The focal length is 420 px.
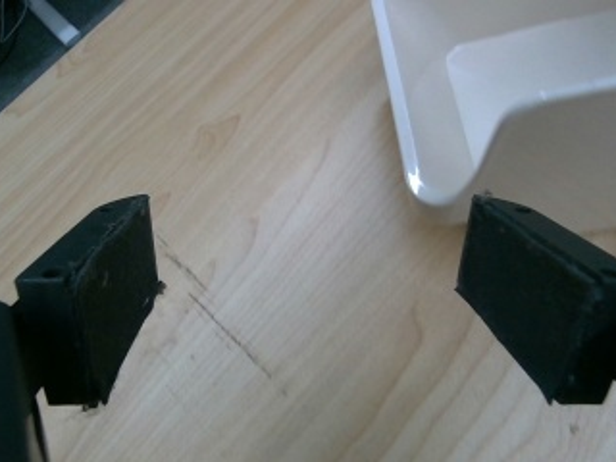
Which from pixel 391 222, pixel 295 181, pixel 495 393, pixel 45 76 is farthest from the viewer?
pixel 45 76

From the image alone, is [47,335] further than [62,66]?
No

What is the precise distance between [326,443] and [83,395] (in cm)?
14.0

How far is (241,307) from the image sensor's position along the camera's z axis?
0.220 meters

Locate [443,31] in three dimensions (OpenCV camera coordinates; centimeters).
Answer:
(8.5, -12.6, 27.0)

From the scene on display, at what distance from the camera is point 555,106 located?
128mm

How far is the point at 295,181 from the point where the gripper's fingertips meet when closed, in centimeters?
13.9

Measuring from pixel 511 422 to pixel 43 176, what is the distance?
322mm

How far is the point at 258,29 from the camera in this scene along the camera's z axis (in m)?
0.305

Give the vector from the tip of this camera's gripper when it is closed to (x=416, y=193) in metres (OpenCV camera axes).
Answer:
(0.045, -0.010, 0.057)

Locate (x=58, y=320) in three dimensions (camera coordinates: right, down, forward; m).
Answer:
(-0.042, 0.015, 0.067)

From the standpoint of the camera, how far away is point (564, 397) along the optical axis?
7.8 cm

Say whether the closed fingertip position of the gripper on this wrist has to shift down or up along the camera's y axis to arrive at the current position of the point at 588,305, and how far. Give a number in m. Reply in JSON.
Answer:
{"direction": "down", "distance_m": 0.017}

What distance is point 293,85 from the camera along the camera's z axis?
0.276 metres

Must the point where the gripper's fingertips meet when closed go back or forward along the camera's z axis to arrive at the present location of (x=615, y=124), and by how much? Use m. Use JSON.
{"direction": "forward", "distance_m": 0.029}

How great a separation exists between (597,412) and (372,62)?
0.715 ft

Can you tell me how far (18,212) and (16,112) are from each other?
103 millimetres

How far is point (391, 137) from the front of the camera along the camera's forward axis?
9.64 inches

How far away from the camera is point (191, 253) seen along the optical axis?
0.239m

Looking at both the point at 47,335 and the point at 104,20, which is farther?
the point at 104,20

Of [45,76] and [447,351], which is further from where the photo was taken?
[45,76]

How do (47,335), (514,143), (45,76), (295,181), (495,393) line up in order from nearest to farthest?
(47,335)
(514,143)
(495,393)
(295,181)
(45,76)

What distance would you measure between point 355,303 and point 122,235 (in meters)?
0.144

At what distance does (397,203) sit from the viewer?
0.227m

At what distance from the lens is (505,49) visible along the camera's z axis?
0.255 meters

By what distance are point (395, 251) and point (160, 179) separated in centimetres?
15.5

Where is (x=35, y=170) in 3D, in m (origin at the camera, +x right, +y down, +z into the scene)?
(-0.202, -0.045, 0.295)
